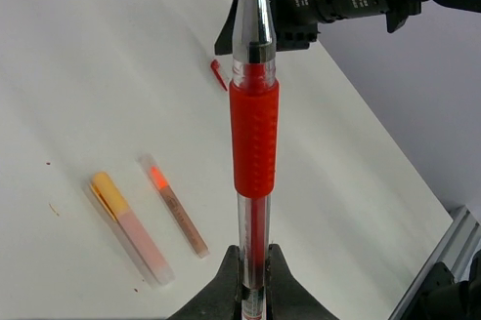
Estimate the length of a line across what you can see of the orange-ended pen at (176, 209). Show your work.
Physical span ≈ 12.1 cm
Opposite edges: (143, 156), (205, 254)
Apparent span = sqrt((205 - 143)^2 + (254 - 156)^2) = 116 px
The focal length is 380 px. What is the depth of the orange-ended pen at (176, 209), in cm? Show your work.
Depth = focal length * physical span / apparent span = 380 * 12.1 / 116 = 39.6 cm
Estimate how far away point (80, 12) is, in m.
0.437
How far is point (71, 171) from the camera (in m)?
0.347
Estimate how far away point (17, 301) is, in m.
0.279
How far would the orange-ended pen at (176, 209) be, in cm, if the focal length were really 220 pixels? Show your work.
Depth = focal length * physical span / apparent span = 220 * 12.1 / 116 = 22.9 cm
